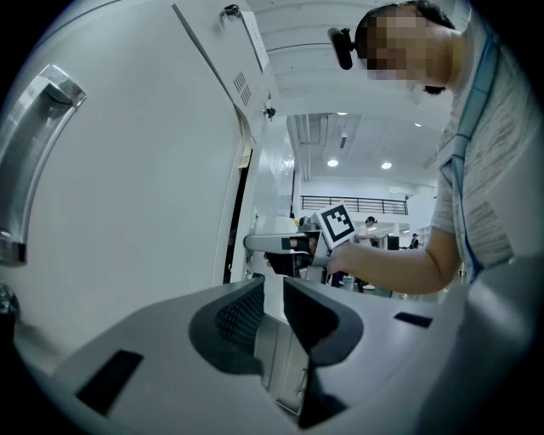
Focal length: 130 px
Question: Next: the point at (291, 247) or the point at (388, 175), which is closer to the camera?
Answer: The point at (291, 247).

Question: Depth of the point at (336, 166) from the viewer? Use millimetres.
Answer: 5023 millimeters.

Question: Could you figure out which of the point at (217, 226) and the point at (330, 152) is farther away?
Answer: The point at (330, 152).

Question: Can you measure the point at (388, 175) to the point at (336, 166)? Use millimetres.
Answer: 2558 millimeters.

